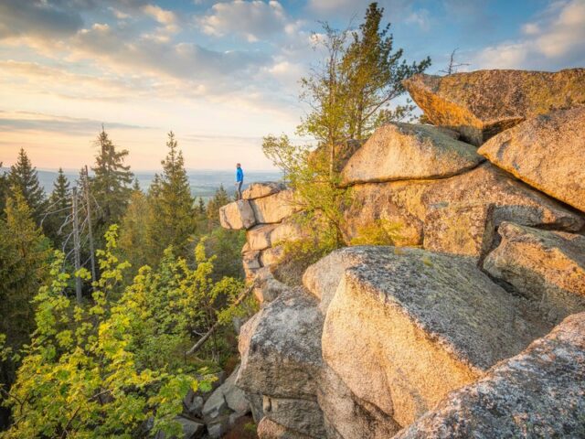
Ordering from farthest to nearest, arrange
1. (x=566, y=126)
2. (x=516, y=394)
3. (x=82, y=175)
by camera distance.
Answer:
1. (x=82, y=175)
2. (x=566, y=126)
3. (x=516, y=394)

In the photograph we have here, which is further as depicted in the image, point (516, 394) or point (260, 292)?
point (260, 292)

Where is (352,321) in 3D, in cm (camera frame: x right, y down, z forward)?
(110, 187, 552)

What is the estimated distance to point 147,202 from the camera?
5112 cm

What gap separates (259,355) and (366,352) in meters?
3.17

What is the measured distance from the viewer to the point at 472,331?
464cm

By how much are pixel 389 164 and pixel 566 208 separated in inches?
230

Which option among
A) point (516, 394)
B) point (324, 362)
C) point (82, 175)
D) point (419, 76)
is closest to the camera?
point (516, 394)

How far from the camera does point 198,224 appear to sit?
3809 cm

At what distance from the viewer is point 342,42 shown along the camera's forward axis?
48.0 ft

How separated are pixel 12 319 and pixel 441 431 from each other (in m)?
20.9

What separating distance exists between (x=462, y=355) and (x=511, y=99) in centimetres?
1160

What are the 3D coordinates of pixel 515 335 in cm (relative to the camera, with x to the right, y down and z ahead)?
(388, 202, 523)

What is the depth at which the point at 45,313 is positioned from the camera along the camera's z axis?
809 centimetres

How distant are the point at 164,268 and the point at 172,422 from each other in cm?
1104

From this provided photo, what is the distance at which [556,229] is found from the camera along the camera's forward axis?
8.82m

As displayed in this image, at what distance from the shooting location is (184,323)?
14.7 meters

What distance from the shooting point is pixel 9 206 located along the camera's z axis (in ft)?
102

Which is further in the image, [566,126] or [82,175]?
[82,175]

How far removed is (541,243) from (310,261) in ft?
29.5

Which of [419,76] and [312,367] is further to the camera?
[419,76]

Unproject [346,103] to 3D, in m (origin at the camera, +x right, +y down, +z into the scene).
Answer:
(2.76, -5.88, 15.24)

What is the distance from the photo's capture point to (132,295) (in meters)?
12.5
